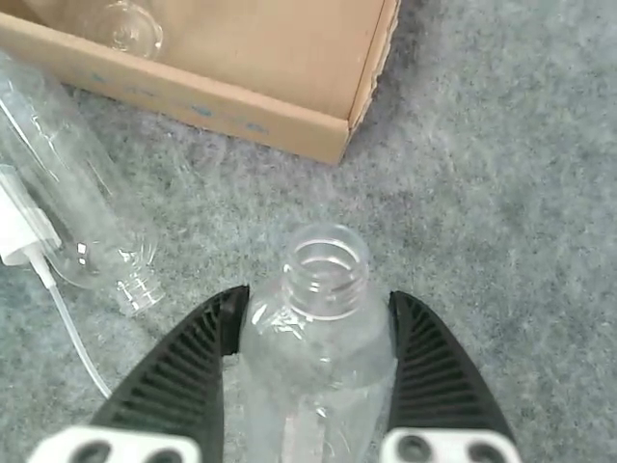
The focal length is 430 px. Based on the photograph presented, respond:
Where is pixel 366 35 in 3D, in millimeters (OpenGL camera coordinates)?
(26, 104, -230)

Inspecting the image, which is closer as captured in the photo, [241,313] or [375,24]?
[241,313]

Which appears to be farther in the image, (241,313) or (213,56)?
(213,56)

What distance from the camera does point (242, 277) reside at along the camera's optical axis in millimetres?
212

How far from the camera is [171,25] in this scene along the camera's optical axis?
8.87 inches

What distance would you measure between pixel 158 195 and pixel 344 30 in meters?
0.130

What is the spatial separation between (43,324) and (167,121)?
115 mm

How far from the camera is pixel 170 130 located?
0.223 meters

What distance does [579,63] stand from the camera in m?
0.241

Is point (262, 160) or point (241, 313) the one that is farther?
point (262, 160)

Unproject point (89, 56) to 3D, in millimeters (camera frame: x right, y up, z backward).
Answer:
(-89, 68, -169)

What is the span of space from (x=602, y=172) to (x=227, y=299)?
0.692 feet

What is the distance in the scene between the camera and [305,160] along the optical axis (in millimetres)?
220

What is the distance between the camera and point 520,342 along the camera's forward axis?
21.1 centimetres

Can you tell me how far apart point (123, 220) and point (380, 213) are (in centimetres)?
12.6

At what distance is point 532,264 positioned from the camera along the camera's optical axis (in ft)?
0.712

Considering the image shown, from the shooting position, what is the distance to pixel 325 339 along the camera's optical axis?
4.85 inches

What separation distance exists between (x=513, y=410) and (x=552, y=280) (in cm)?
6.6

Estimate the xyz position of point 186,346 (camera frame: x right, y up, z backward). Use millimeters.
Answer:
(-31, -27, -104)

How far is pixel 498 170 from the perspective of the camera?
22.4cm

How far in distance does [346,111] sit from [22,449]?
0.727 feet
